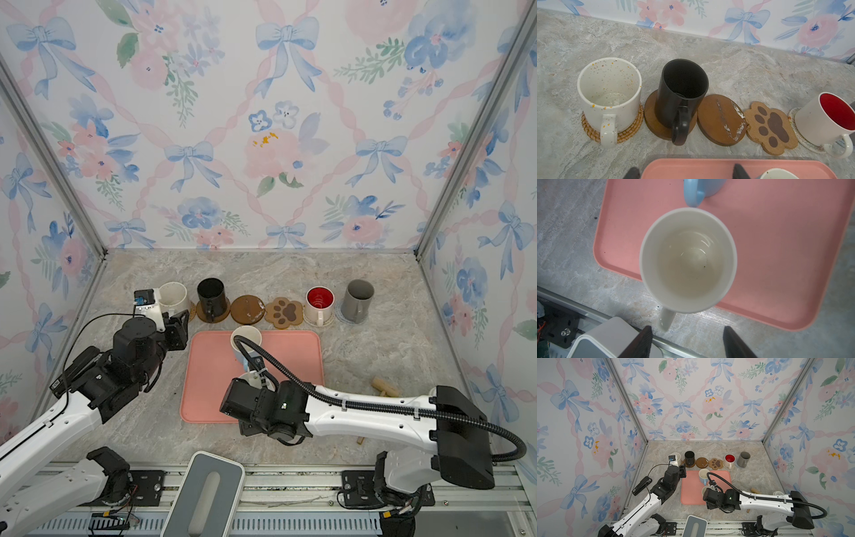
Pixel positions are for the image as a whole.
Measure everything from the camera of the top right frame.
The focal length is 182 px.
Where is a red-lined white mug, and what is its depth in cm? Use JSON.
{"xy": [820, 124], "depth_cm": 36.5}
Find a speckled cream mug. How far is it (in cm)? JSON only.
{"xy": [610, 93], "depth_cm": 34.7}
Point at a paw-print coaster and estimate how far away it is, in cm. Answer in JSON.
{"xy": [771, 128], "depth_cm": 40.1}
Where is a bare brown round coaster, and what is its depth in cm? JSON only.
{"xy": [719, 119], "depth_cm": 37.8}
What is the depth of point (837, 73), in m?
0.603
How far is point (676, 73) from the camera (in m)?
0.334
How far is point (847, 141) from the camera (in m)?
0.344
